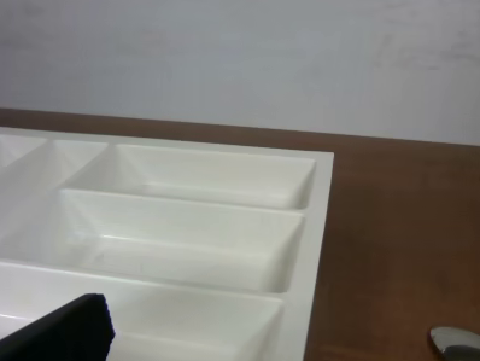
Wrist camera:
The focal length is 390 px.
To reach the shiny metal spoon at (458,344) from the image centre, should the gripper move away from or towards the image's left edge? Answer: away from
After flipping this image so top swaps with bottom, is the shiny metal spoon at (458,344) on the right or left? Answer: right
